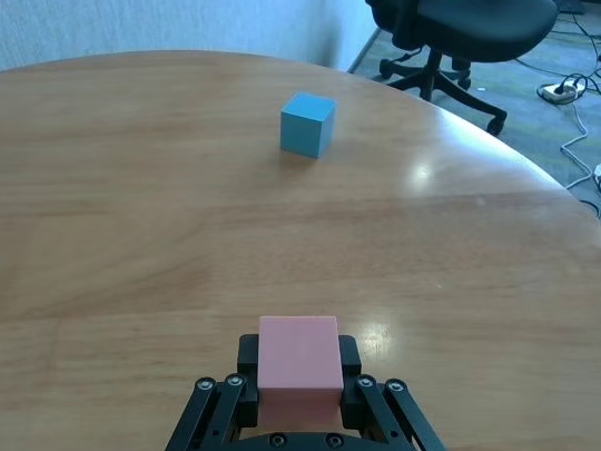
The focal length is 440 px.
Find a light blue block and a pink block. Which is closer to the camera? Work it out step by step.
Light blue block: at (308, 113), depth: about 29.3 cm
Pink block: at (301, 384), depth: about 14.6 cm
Compare the depths: 14.6 < 29.3
Answer: pink block
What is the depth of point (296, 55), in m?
1.274
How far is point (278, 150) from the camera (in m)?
0.315
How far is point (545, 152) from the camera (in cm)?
161.6
